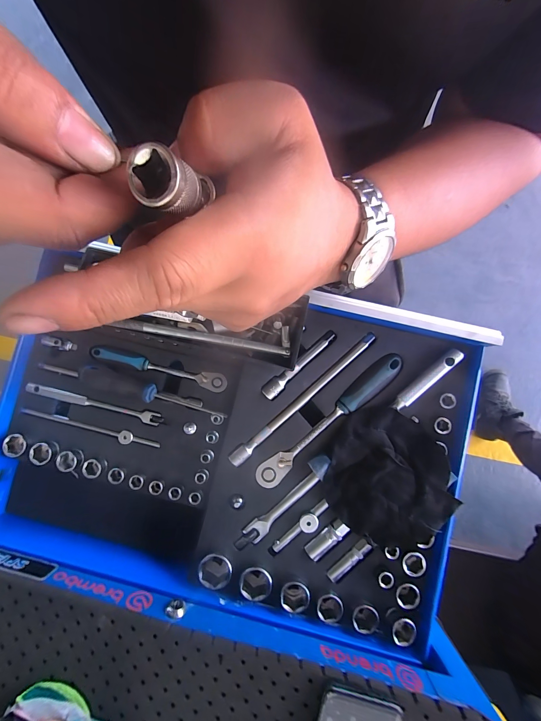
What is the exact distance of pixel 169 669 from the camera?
27.2cm

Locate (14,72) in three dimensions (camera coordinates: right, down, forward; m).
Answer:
(-0.068, -0.077, 0.075)

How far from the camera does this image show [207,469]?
368 millimetres

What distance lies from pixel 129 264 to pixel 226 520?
0.363 meters

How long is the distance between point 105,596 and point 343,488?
0.943ft

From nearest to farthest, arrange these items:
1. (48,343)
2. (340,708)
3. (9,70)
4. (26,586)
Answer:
(9,70) < (340,708) < (26,586) < (48,343)

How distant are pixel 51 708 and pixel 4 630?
0.085m

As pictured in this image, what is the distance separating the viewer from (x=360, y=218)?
0.511 ft

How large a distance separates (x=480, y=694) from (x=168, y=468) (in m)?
0.409

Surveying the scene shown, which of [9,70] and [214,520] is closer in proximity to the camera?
[9,70]

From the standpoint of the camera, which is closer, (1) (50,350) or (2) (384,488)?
(2) (384,488)

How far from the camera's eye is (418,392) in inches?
14.20

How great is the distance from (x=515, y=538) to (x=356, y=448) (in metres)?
1.335

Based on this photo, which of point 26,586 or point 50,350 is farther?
point 50,350

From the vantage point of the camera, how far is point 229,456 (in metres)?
0.367

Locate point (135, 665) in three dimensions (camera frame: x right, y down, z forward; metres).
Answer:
(-0.131, 0.296, 0.274)

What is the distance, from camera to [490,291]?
1.273 metres

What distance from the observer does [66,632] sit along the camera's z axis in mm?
280

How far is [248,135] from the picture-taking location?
0.343ft

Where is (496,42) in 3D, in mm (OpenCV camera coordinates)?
(130, -184, 163)

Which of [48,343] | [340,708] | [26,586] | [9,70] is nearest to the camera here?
[9,70]

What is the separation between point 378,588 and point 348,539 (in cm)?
6.2

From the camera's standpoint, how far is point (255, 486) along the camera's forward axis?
1.198 feet
